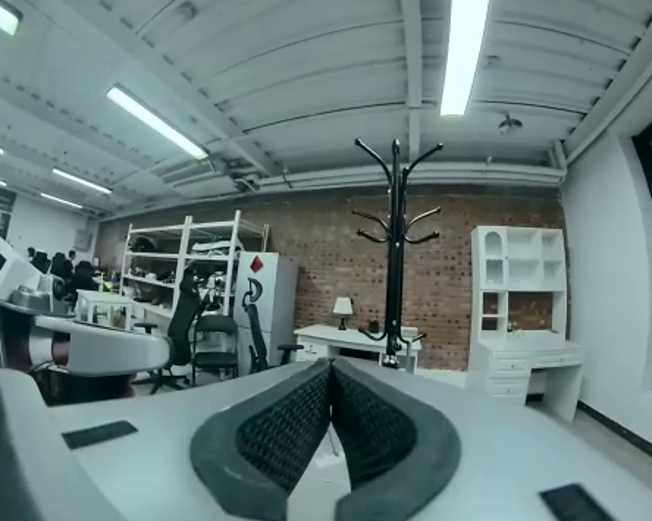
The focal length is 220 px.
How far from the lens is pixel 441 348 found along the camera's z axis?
2216mm

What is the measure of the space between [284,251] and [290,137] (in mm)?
1476

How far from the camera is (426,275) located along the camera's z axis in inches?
93.66

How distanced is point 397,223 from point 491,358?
1.657 m

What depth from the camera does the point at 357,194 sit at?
277.0 cm

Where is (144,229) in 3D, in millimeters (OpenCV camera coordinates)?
(-3097, -502, 3180)

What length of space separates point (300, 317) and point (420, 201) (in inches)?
82.25

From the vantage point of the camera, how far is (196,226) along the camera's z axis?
9.005 feet

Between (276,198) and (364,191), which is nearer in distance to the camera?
(364,191)

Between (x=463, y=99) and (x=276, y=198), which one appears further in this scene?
(x=276, y=198)

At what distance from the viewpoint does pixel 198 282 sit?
2654 millimetres

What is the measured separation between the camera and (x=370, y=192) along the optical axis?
271.7 cm

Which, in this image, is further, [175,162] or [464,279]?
[175,162]

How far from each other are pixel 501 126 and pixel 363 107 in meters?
1.236

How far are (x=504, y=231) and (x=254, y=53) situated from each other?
2.772 meters

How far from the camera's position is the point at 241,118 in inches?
81.67

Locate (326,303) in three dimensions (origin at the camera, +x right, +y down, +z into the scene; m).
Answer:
(0.008, 0.529, 2.718)

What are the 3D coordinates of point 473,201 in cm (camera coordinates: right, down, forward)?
(174.6, -68.9, 227.6)

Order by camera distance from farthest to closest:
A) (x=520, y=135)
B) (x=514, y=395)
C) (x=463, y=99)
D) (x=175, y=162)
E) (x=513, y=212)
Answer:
(x=175, y=162) → (x=513, y=212) → (x=520, y=135) → (x=514, y=395) → (x=463, y=99)

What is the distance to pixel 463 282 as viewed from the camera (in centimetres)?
222.5

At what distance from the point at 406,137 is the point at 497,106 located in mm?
991

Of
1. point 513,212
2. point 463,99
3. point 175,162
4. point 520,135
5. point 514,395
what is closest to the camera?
point 463,99

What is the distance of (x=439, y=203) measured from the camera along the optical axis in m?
2.414
